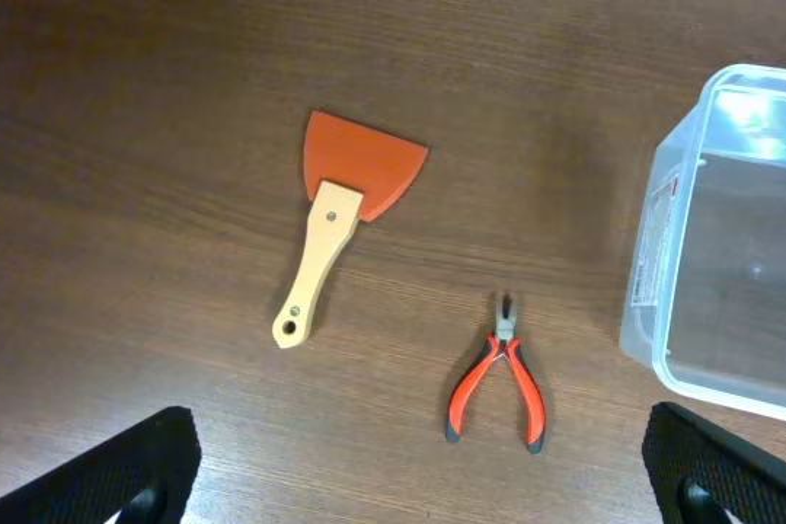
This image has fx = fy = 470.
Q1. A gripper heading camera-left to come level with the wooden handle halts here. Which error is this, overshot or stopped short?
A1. Stopped short

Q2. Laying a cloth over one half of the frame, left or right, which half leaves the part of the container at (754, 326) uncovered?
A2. Left

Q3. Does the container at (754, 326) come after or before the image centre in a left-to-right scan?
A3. After

